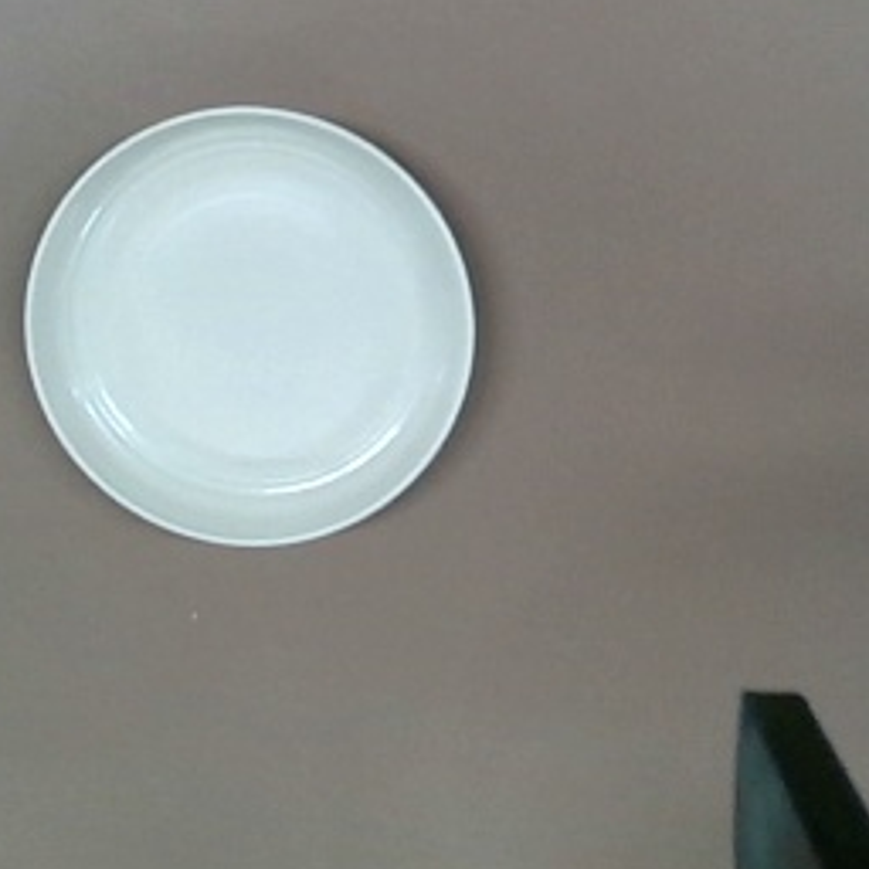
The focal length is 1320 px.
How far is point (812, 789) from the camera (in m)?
0.124
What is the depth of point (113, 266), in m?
0.593
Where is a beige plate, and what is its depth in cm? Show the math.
Location: (249, 324)
Endpoints: (25, 325), (476, 325)
Size in pixels = 476 - 25 = 451 px
Real size ≈ 20.1 cm
Distance = focal length · real size / size in pixels = 1320 · 20.1 / 451 = 58.8 cm
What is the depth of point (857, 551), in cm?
62.2
